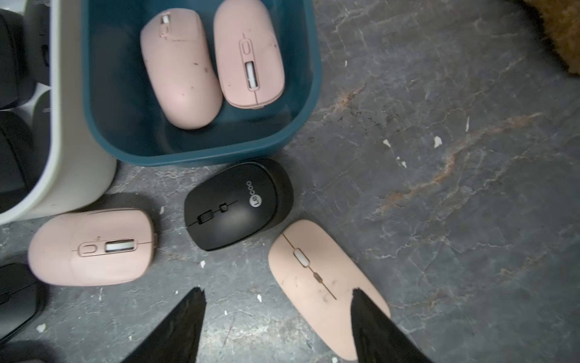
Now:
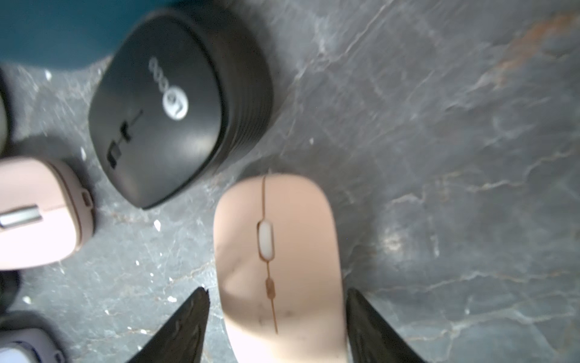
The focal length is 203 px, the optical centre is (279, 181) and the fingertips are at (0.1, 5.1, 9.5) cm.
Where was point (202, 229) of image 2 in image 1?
[235, 268]
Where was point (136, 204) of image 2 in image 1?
[202, 247]
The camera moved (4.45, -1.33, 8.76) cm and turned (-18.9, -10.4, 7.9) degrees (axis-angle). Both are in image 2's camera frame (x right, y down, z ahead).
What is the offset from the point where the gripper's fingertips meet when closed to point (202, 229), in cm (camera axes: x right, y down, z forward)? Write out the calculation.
Match in image 1: (235, 268)
Lens distortion: small
With the camera's turn undone = (235, 268) rotated by (18.9, 10.4, -7.9) degrees = (281, 198)
Shift in x = 281 - 202 = 79 px
Pixels from centre = 281 - 279 = 2 px
Depth = (focal length * move right - pixels from centre * move ahead) / shift = (203 * 4.45 - 2 * 8.76) / 79 = (903.35 - 17.52) / 79 = 885.83 / 79 = 11.2 cm
Right of the camera ~ -4.2 cm
Down from the camera ~ 2.4 cm
Offset = (right, down, depth) - fingertips = (-4.2, 2.4, 11.2) - (0.1, 5.1, 9.5) = (-4.3, -2.7, 1.7) cm
If I closed now, would that point be between the fingertips? no
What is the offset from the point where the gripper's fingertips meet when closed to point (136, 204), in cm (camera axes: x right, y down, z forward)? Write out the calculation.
Match in image 1: (202, 247)
Lens distortion: small
With the camera's turn undone = (202, 247) rotated by (18.9, 10.4, -7.9) degrees = (249, 183)
Shift in x = 249 - 136 = 113 px
Pixels from centre = 249 - 279 = -30 px
Depth = (focal length * move right - pixels from centre * move ahead) / shift = (203 * 4.45 - (-30) * 8.76) / 113 = (903.35 - (-262.8)) / 113 = 1166.15 / 113 = 10.3 cm
Right of the camera = (x - centre x) * depth / focal length = (136 - 279) * 10.3 / 203 = -7.3 cm
Down from the camera = (y - centre y) * depth / focal length = (204 - 181) * 10.3 / 203 = 1.2 cm
Offset = (right, down, depth) - fingertips = (-7.3, 1.2, 10.3) - (0.1, 5.1, 9.5) = (-7.4, -3.9, 0.8) cm
If I closed now, would that point be between the fingertips? no
